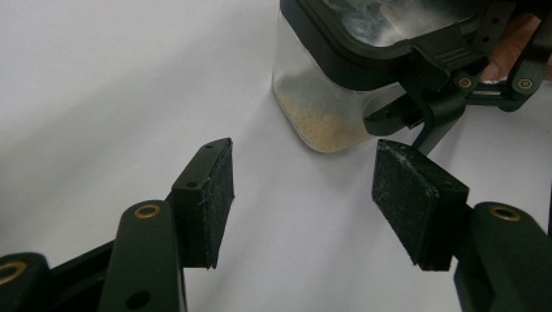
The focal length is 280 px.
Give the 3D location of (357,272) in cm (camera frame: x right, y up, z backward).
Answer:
(4.7, -6.7, -16.2)

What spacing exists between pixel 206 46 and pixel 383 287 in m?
0.197

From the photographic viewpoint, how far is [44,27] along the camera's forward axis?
18.1cm

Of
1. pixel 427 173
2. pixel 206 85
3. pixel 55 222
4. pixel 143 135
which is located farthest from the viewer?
pixel 206 85

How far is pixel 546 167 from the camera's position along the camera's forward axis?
23.5 cm

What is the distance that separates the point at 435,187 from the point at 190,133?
140 millimetres

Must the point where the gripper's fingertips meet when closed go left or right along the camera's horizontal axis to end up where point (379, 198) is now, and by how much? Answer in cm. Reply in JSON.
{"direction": "right", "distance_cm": 2.8}

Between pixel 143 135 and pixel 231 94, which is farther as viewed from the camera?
pixel 231 94

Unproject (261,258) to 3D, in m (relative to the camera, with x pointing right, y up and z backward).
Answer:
(-0.008, -0.055, -0.153)

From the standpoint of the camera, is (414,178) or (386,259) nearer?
(414,178)

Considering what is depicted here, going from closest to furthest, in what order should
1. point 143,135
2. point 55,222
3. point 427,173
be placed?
point 427,173 < point 55,222 < point 143,135

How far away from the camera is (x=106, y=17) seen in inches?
7.69

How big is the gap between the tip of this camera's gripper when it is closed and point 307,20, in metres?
0.052

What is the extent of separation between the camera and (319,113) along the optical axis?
0.163 m

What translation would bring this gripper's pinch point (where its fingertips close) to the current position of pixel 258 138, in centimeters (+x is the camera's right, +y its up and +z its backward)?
(-2.1, 1.3, -7.2)

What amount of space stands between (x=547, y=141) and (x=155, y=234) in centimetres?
32.7

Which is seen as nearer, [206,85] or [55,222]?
[55,222]

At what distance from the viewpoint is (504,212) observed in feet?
0.221

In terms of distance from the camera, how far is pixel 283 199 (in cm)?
17.0

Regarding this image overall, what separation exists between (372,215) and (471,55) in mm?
103

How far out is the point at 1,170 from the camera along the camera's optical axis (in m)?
0.141

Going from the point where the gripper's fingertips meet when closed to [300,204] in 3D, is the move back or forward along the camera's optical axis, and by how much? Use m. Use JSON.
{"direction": "forward", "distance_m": 0.060}

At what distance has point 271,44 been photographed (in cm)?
22.0

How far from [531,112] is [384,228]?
0.206 meters

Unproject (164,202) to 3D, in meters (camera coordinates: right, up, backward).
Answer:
(-0.029, -0.012, -0.074)

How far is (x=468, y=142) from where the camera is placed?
226 mm

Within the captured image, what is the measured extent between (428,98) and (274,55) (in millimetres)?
136
